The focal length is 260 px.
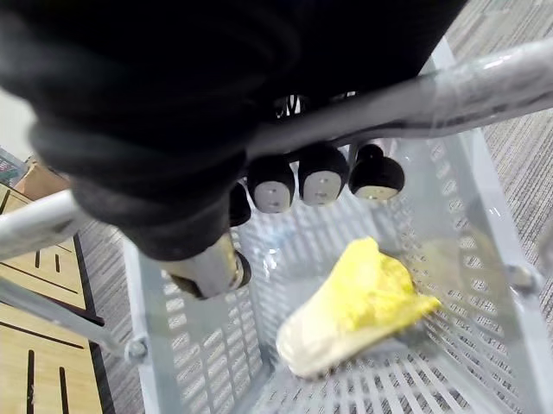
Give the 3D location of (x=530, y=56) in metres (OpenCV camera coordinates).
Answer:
(0.061, -0.038, 0.059)

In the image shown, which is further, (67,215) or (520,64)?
(67,215)

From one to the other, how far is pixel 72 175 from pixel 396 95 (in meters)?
0.078

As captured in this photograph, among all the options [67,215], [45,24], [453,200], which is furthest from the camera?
[453,200]

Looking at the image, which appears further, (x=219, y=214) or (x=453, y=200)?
(x=453, y=200)

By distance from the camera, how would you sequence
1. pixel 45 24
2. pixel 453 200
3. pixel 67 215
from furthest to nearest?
1. pixel 453 200
2. pixel 67 215
3. pixel 45 24

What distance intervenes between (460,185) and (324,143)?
10.2 cm

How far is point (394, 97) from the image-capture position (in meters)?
0.069

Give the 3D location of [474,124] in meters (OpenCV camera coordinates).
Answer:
(0.058, -0.027, 0.074)

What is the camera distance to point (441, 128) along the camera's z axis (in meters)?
0.074

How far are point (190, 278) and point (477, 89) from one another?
0.301ft

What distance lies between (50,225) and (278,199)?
0.077 m

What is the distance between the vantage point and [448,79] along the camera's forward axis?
0.065 meters

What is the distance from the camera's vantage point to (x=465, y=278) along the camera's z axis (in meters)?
0.156

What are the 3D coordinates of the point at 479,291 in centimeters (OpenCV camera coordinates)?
(11.4, 4.1, 14.2)

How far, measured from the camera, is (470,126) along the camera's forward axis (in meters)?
0.074

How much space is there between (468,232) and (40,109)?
0.178m

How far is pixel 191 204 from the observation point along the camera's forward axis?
0.057m

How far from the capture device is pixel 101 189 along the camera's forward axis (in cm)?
5.2

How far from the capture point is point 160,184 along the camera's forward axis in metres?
0.052

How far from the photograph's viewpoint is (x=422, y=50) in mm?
62

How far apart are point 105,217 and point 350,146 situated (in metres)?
0.087

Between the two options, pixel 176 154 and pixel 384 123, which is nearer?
pixel 176 154
